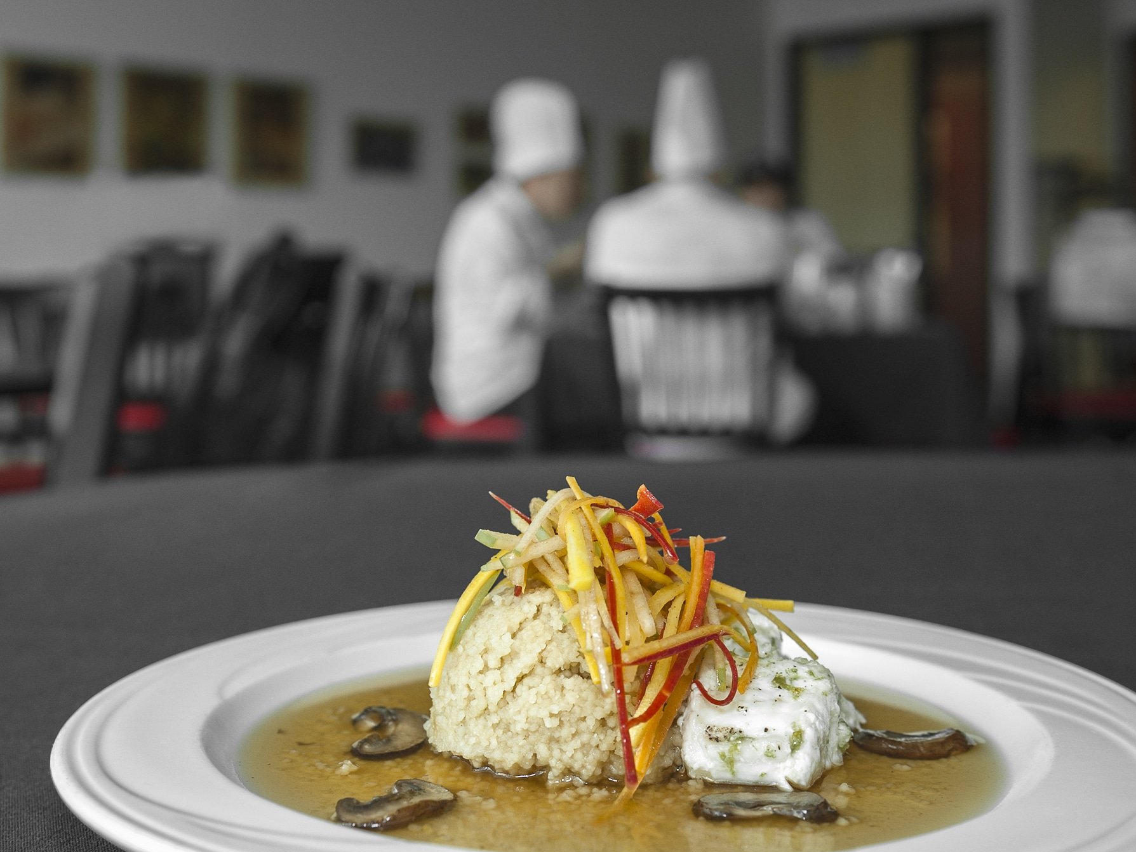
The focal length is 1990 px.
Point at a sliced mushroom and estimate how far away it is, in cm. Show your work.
Position in the image: (766, 806)
Opposite edges: (694, 805), (837, 810)
Size in the image = sqrt((837 - 694)^2 + (810 - 805)^2) = 143 px
Actual size: about 3.6 cm
Distance = focal length * actual size / size in the image = 1990 * 3.6 / 143 = 50.1 cm
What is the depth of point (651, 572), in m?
0.569
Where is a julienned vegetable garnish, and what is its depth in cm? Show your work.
Position in the image: (625, 607)
Opposite edges: (492, 496), (742, 691)
Size in the image = sqrt((742 - 492)^2 + (691 - 496)^2) = 317 px
Actual size: about 8.9 cm
Distance = focal length * actual size / size in the image = 1990 * 8.9 / 317 = 55.9 cm
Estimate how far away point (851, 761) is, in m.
0.553
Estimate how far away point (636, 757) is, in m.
0.525
